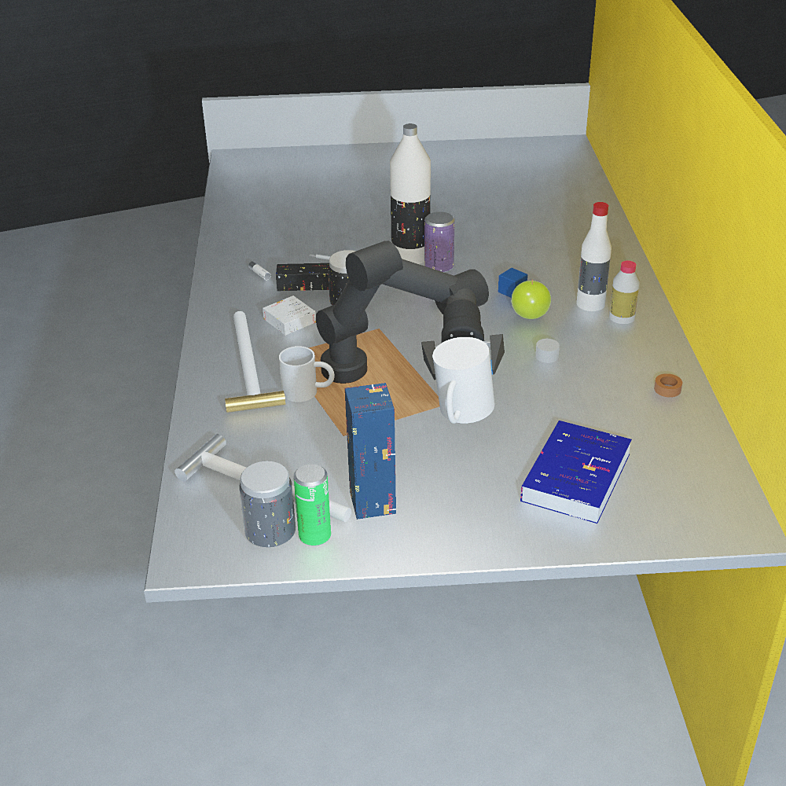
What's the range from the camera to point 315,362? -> 2.11 meters or so.
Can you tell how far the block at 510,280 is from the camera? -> The depth is 2.40 meters.
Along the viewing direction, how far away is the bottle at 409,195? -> Close to 2.44 meters.
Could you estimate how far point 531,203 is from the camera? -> It's about 2.78 meters away.
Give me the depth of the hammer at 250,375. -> Maybe 2.16 meters.
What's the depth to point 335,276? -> Roughly 2.34 meters.
